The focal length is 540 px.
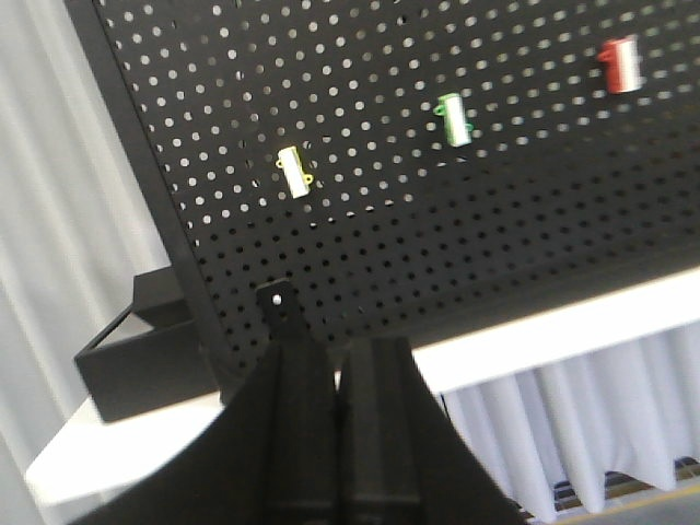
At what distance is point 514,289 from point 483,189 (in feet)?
0.286

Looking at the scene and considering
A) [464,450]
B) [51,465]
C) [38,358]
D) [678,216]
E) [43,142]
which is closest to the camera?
[464,450]

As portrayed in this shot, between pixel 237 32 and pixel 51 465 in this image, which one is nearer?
pixel 237 32

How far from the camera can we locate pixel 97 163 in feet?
3.801

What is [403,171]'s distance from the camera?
0.419 metres

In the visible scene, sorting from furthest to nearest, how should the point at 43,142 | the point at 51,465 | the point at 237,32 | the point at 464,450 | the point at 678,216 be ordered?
the point at 43,142
the point at 51,465
the point at 678,216
the point at 237,32
the point at 464,450

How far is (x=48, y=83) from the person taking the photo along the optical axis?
114.4 cm

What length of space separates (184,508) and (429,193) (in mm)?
379

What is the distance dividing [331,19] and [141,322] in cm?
33.5

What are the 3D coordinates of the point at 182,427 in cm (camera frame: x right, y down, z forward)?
(-13.3, 16.1, 46.3)

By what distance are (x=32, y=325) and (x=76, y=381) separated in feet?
0.531

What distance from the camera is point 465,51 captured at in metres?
0.401

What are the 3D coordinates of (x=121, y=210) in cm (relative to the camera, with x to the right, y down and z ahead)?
(-46.7, -6.0, 117.4)

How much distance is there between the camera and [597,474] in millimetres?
1256

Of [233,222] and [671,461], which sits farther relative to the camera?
[671,461]

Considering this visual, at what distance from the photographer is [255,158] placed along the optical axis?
0.416m

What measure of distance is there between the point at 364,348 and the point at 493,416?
1235mm

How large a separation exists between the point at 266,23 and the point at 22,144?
94.7cm

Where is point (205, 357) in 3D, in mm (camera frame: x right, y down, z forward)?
(-111, 100, 453)

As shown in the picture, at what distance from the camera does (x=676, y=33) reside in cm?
40.2

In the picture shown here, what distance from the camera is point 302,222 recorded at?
428 millimetres

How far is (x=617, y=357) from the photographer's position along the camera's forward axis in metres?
1.181

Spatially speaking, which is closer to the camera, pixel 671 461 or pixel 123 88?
pixel 123 88
